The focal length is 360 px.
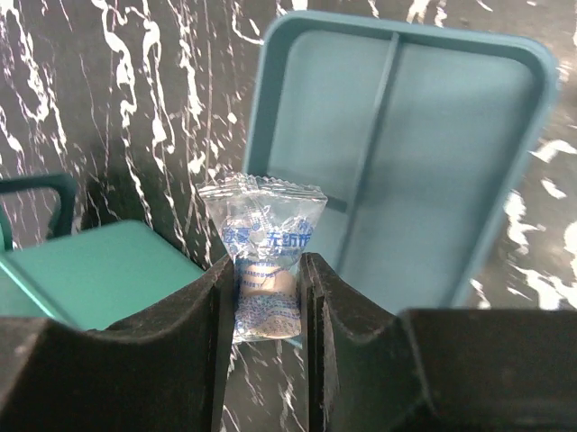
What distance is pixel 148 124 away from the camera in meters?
0.311

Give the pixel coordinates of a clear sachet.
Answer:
(261, 225)

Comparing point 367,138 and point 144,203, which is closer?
point 367,138

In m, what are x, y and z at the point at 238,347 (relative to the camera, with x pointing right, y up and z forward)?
(-0.047, -0.119, 0.328)

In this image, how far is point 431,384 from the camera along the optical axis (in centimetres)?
3.2

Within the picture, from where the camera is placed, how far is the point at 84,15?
0.315 m

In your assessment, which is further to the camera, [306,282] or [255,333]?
[255,333]

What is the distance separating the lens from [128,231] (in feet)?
1.054

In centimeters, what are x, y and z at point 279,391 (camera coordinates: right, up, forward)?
(-0.9, -15.4, 31.7)

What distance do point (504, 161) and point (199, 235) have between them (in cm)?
23.7

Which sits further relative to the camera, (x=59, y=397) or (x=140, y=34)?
(x=140, y=34)

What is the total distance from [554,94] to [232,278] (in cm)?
16.0

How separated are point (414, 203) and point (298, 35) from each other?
0.129 m

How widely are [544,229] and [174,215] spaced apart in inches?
10.96

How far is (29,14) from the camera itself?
350 mm

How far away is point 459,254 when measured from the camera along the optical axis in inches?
8.44

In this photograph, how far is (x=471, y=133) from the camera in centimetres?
19.6

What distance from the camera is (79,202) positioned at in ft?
1.275
